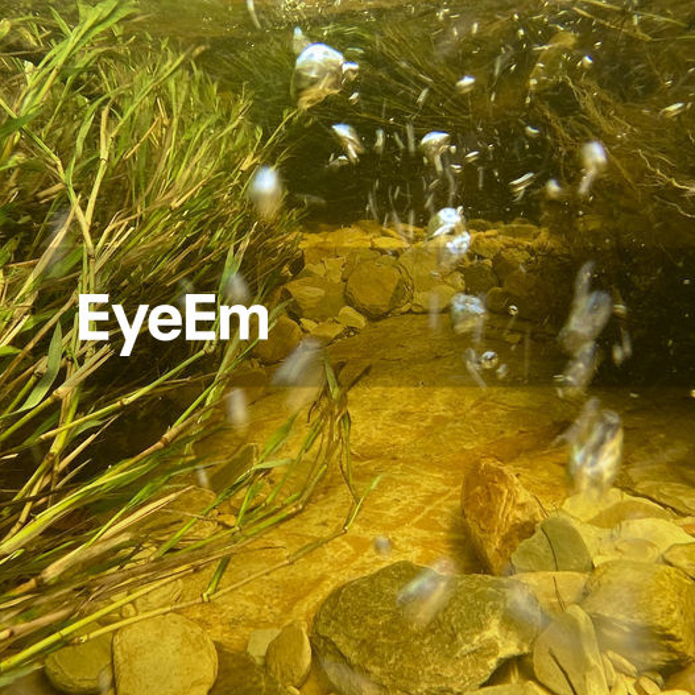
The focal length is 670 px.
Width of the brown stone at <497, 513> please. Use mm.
The brown stone at <497, 513>: about 52 millimeters.
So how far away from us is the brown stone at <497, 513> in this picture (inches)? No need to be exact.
Estimated at 17 inches.
